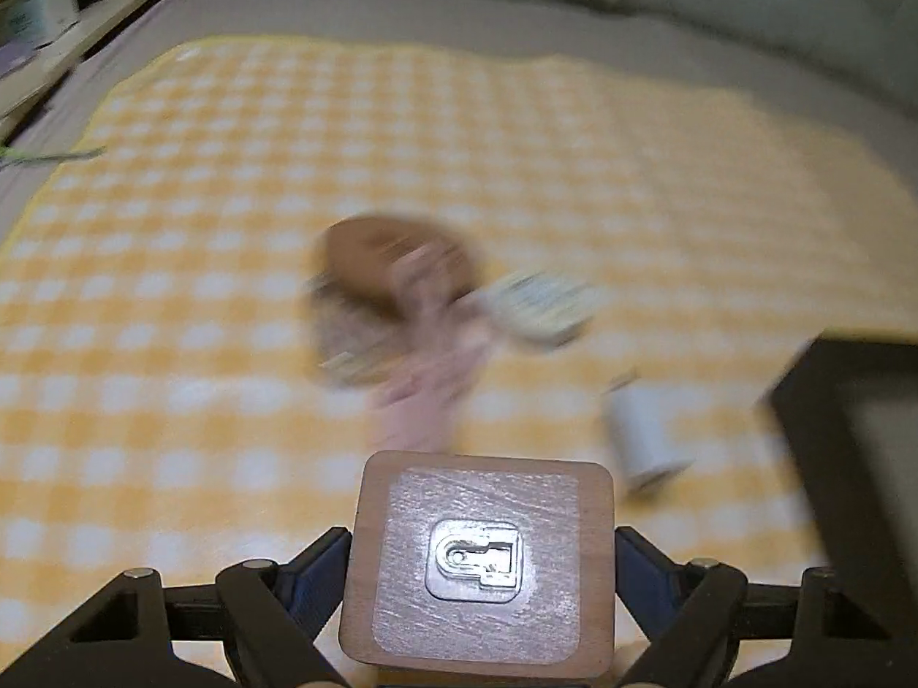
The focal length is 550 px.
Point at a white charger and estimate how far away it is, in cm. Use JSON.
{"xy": [643, 436], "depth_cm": 25.0}
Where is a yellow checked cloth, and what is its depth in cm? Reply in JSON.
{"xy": [190, 206], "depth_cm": 31.7}
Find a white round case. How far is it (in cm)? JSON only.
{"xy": [542, 305], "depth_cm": 31.4}
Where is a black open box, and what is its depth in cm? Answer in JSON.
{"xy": [914, 453], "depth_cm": 29.8}
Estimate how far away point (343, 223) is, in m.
0.319
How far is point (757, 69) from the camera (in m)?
0.703
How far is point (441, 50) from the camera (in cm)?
50.7
